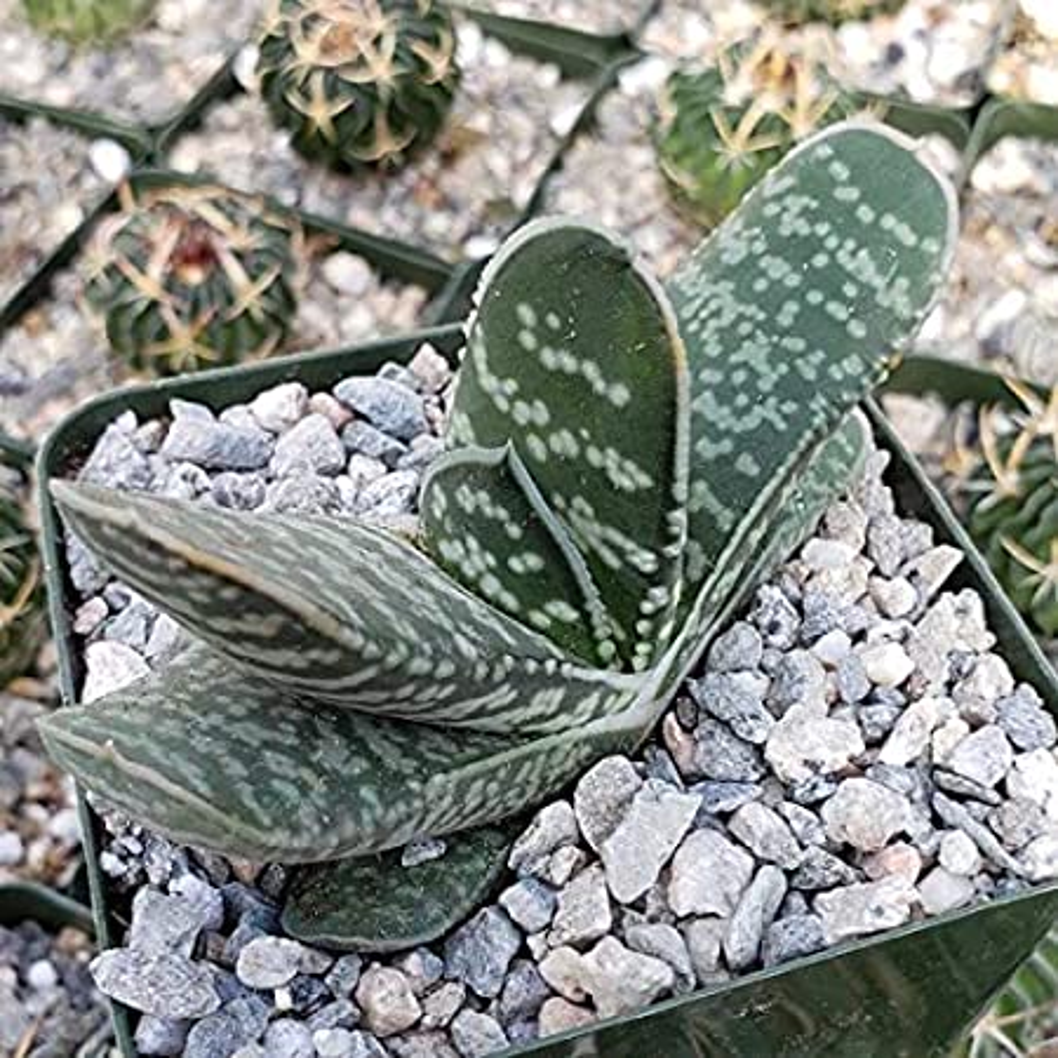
Roughly how long would you say the spotted leaf at column 339, row 614 is? Use inches. 2.0
Quick one: depth of the spotted leaf at column 339, row 614? Use inches. 8.6
how long is the small stone at column 156, row 983
Use inches. 0.5
